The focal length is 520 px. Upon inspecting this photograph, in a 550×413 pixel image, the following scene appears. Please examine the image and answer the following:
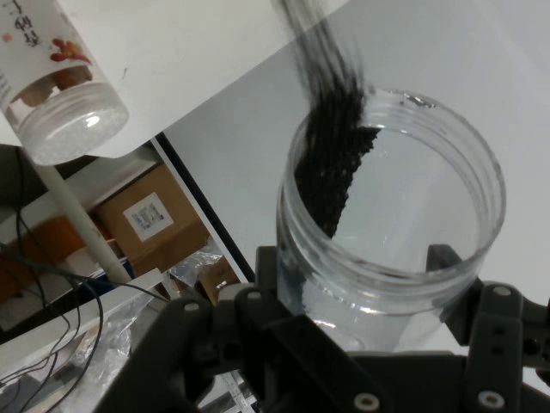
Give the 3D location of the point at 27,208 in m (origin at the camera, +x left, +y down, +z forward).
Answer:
(0.581, 0.007, 1.226)

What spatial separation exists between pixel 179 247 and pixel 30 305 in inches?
14.41

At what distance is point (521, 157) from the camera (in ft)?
2.997

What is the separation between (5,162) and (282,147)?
743 mm

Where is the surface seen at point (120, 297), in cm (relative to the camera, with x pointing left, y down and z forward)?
(29.8, 17.6, 100.5)

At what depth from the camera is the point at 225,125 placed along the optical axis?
1.063 metres

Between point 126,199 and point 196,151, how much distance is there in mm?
340

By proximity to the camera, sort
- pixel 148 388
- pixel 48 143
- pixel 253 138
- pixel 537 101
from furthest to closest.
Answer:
pixel 253 138 → pixel 537 101 → pixel 48 143 → pixel 148 388

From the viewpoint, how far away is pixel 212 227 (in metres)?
1.000

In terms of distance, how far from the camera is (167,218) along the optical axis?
52.22 inches

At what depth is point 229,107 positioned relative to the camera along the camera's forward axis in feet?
3.459

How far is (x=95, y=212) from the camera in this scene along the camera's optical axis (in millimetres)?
1352

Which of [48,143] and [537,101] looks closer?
[48,143]

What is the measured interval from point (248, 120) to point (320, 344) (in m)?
0.962

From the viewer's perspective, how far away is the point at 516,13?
86.9cm

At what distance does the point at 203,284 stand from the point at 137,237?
0.438 metres

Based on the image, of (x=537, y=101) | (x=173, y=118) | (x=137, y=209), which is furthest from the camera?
(x=137, y=209)

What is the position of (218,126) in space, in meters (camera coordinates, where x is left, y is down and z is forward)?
(0.117, -0.162, 1.067)

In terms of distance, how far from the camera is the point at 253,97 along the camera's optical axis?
103.7 centimetres

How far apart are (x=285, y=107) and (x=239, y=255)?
0.303 m

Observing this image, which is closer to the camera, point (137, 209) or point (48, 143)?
point (48, 143)

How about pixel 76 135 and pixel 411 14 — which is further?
pixel 411 14

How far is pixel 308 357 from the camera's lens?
4.13 inches
